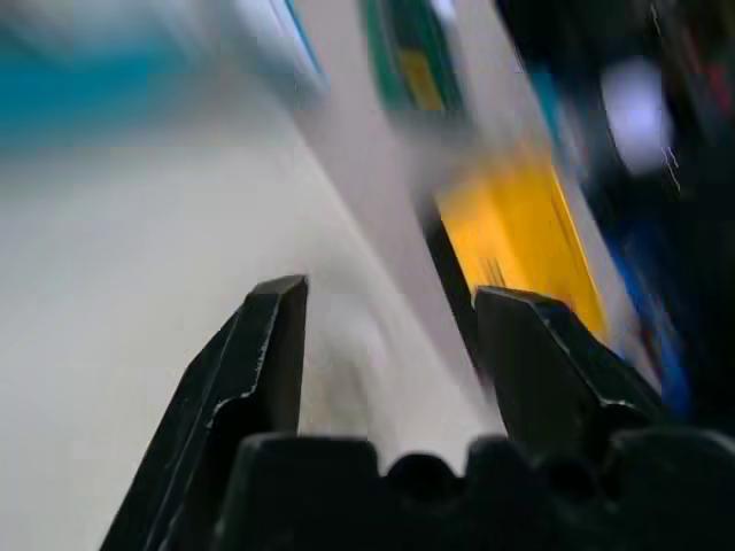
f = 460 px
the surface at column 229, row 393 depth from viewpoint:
6.3 centimeters
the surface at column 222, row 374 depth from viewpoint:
6.5 centimeters
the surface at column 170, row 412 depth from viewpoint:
6.3 centimeters
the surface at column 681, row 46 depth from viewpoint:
87.5 centimeters
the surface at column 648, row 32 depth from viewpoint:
88.6 centimeters
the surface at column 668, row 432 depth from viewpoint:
6.2 centimeters
